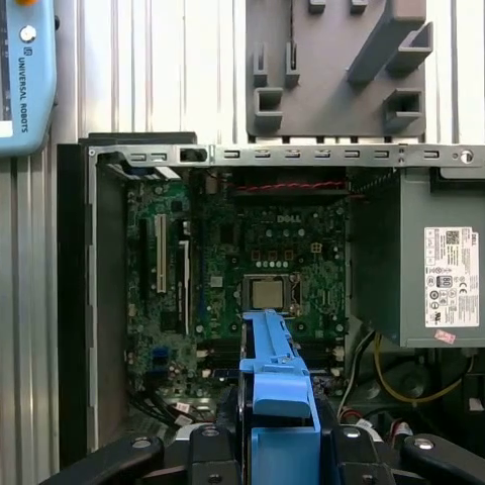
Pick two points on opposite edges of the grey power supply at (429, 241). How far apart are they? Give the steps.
Actual span ≈ 13.7 cm
Endpoints: (429, 169), (429, 347)
Span in pixels = 347 - 169 = 178 px
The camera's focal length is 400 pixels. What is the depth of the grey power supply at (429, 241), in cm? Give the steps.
Distance from the camera = focal length × actual span / span in pixels = 400 × 13.7 / 178 = 30.8 cm
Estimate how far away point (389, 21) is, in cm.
32.5
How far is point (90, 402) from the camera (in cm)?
29.5
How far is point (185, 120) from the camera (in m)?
0.461
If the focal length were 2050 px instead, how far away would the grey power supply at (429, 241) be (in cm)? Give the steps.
Distance from the camera = focal length × actual span / span in pixels = 2050 × 13.7 / 178 = 157.8 cm
